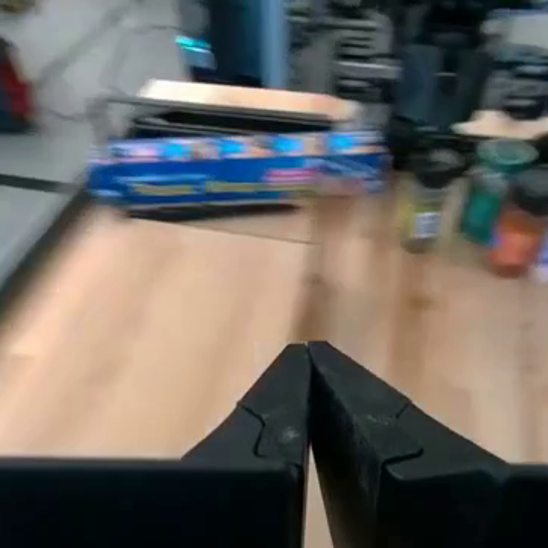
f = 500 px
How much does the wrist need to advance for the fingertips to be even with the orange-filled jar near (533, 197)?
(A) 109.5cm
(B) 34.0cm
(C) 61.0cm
B
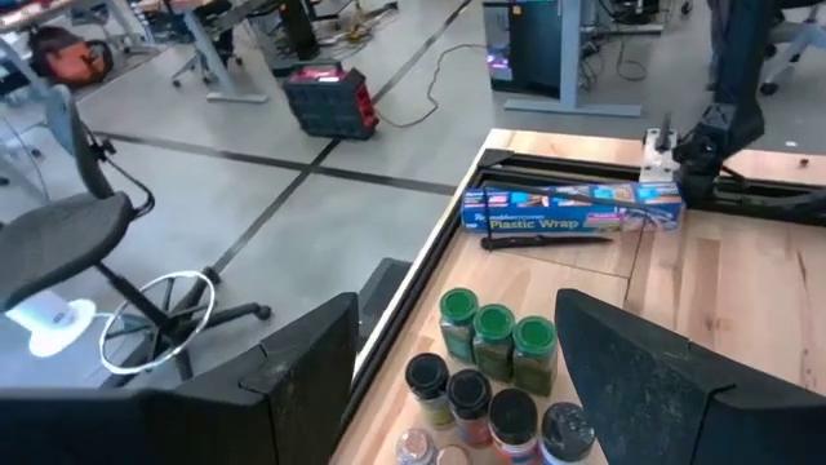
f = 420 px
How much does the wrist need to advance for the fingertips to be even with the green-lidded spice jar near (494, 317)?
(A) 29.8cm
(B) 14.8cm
A
